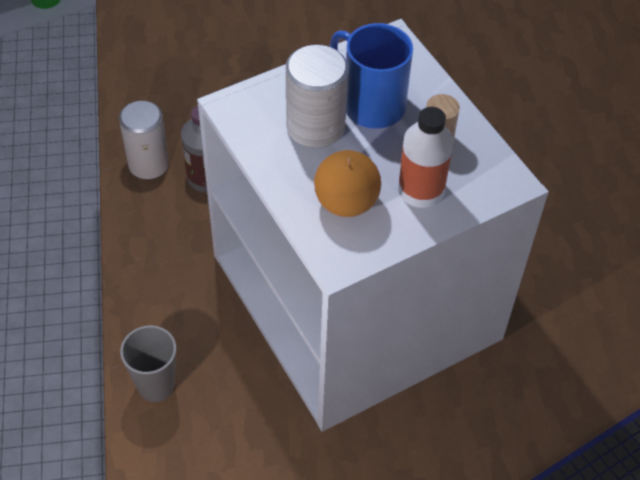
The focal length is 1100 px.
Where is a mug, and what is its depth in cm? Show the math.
Pixel: (376, 88)
Edge pixels: (366, 25), (390, 125)
Span in the image = sqrt((390 - 366)^2 + (125 - 25)^2) = 103 px
Physical span: about 12.6 cm
Distance from the camera = focal length * physical span / span in the image = 1100 * 12.6 / 103 = 134.6 cm
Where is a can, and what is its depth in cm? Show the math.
Pixel: (316, 95)
Edge pixels: (317, 45), (317, 147)
Span in the image = 147 - 45 = 102 px
Physical span: about 12.5 cm
Distance from the camera = focal length * physical span / span in the image = 1100 * 12.5 / 102 = 134.8 cm
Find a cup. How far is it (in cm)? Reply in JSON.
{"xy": [150, 357], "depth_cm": 155.0}
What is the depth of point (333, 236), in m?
1.283
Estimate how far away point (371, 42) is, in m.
1.361
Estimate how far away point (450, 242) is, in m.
1.293
